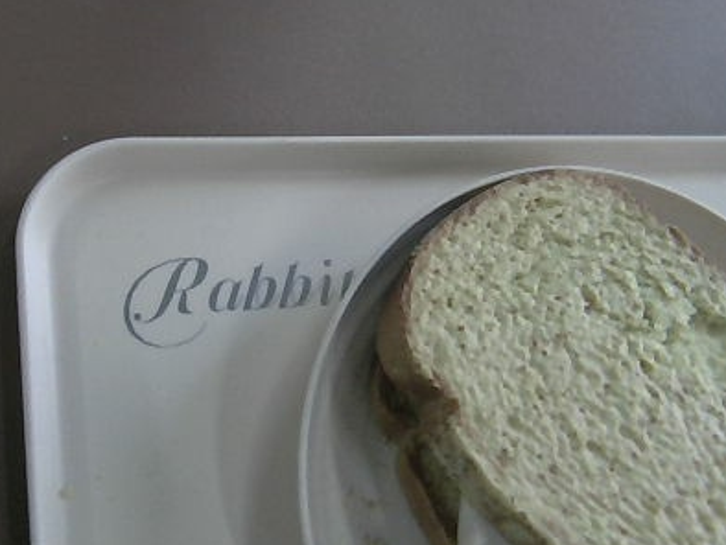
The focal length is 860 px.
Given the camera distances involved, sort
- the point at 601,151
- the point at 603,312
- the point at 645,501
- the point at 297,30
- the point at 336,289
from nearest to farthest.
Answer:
the point at 645,501 → the point at 603,312 → the point at 336,289 → the point at 297,30 → the point at 601,151

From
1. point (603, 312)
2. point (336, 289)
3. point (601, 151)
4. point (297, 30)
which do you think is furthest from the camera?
point (601, 151)

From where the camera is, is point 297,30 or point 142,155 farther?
point 297,30

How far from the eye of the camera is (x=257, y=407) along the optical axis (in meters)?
0.258

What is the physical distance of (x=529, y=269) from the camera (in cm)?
25.4

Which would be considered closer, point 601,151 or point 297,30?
point 297,30

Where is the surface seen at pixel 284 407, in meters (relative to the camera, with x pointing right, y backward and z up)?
(-0.024, -0.261, -0.041)

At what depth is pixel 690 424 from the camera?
24.8 centimetres

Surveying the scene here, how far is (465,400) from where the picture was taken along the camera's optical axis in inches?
9.13

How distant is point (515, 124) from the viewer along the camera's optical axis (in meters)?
0.319

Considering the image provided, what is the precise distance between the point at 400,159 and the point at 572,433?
10.9 centimetres

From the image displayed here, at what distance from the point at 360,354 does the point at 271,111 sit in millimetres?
88

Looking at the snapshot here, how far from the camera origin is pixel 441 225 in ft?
0.827

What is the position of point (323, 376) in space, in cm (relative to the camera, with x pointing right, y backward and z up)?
(-1.2, -25.8, -3.1)

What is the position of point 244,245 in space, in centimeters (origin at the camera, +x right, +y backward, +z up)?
(-3.8, -27.0, 0.8)

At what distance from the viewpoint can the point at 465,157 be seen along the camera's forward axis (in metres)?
0.305

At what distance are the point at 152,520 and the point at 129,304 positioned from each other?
0.063 m

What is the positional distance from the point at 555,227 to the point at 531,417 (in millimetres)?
60

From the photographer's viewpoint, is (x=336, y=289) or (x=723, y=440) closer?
(x=723, y=440)

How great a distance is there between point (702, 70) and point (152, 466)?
0.874ft

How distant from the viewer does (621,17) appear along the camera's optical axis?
0.352 meters

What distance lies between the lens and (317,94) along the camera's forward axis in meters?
0.295

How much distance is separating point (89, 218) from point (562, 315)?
0.143m
